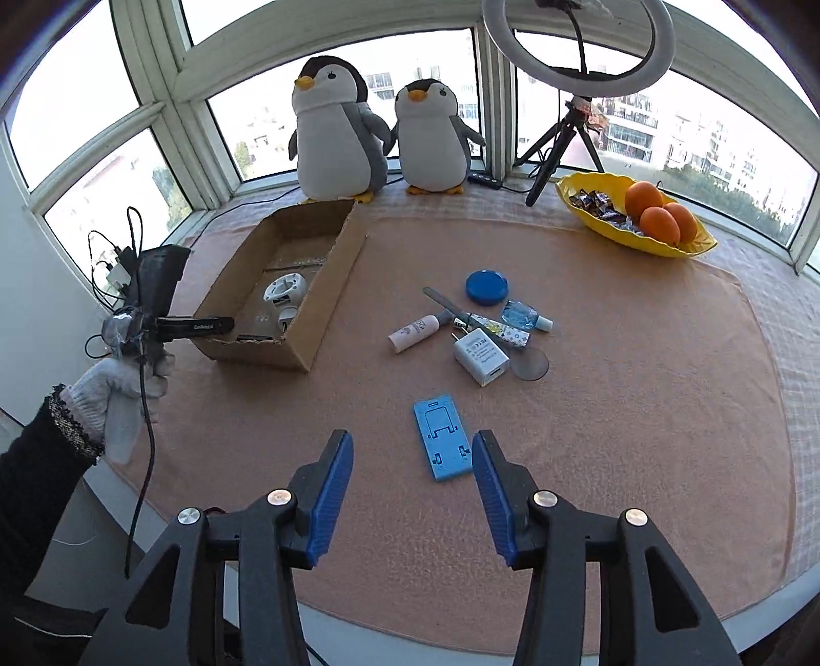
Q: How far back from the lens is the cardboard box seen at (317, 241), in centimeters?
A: It's roughly 47.2 centimeters from the lens.
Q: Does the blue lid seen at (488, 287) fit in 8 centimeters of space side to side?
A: Yes.
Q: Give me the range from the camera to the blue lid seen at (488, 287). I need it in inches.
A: 14.1 inches.
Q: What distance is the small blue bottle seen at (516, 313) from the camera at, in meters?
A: It's 0.333 meters away.
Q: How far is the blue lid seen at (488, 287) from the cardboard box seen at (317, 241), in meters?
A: Around 0.286 meters.
